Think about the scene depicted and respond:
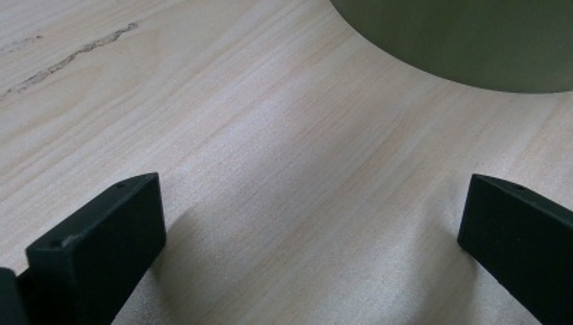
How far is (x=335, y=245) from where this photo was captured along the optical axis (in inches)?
3.82

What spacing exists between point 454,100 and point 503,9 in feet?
0.120

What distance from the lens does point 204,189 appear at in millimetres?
105

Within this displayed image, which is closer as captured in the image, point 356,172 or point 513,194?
point 513,194

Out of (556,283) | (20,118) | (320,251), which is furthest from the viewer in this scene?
(20,118)

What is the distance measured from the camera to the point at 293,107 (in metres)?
0.120

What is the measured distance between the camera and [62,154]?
111mm

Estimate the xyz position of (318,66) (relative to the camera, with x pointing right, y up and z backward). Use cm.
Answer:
(1.4, 4.1, -13.0)

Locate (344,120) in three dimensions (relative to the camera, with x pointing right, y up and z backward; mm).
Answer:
(22, 16, -118)

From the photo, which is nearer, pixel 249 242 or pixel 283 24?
pixel 249 242

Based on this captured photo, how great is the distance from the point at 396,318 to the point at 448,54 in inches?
3.76

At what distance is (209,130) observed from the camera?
0.116 m

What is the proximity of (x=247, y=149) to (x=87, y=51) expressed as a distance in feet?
0.288

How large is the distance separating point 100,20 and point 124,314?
13.0 centimetres

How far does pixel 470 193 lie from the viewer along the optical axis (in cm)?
8.3

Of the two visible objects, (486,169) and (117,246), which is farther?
(486,169)

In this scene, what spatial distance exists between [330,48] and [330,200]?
0.070 metres

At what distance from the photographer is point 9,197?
0.103 meters

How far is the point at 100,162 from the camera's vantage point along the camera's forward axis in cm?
10.9

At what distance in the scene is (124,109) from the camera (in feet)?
0.392

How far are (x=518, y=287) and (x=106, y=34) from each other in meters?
0.175

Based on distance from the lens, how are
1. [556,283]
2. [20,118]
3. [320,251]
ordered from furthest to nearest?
1. [20,118]
2. [320,251]
3. [556,283]

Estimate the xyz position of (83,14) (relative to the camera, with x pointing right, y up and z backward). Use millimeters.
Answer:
(-96, 70, -143)
